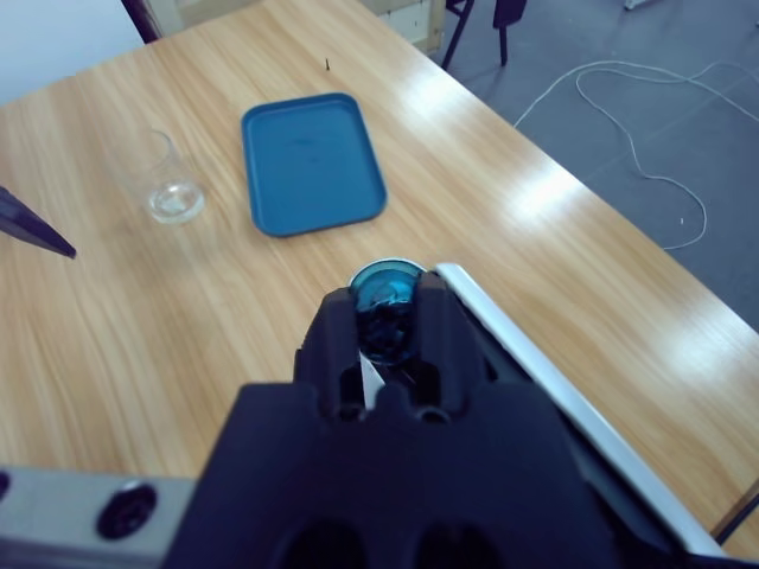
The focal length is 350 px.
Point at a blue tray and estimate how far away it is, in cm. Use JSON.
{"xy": [314, 178], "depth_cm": 46.8}
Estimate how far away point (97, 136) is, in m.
0.504
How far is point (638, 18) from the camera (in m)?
2.090
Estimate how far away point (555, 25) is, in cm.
202.3
